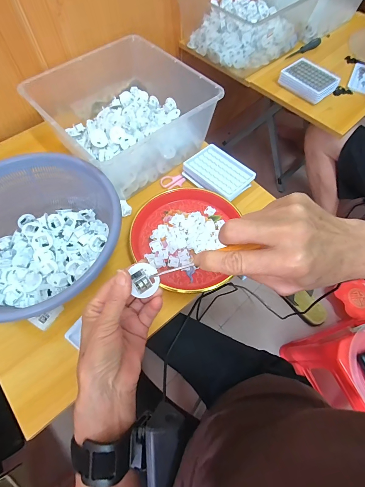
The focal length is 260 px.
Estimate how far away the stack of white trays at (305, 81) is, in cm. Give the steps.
Opposite edges: (284, 68), (330, 94)
Actual size ≈ 14.7 cm
Size in the image = √((330 - 284)² + (94 - 68)²) = 53 px
Depth = focal length · actual size / size in the image = 260 · 14.7 / 53 = 72.1 cm
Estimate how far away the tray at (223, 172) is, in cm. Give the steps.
Opposite edges: (192, 156), (244, 191)
Actual size ≈ 13.8 cm
Size in the image = √((244 - 192)² + (191 - 156)²) = 63 px
Depth = focal length · actual size / size in the image = 260 · 13.8 / 63 = 57.0 cm
